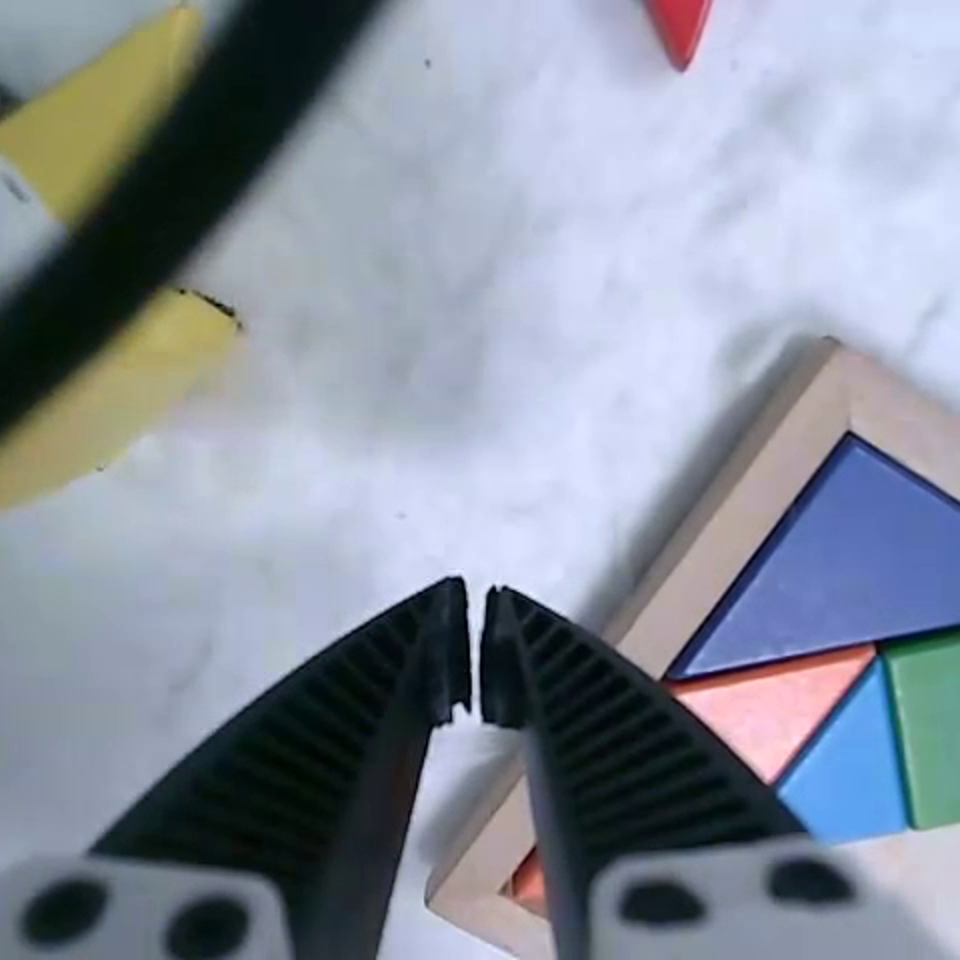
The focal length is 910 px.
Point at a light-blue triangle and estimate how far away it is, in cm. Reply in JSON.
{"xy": [849, 769], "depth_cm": 14.9}
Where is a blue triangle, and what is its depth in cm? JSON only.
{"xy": [869, 559], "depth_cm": 13.9}
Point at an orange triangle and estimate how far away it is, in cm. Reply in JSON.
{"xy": [777, 711], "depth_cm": 14.7}
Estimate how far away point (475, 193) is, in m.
0.138
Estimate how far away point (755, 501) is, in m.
0.139
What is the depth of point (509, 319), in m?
0.143
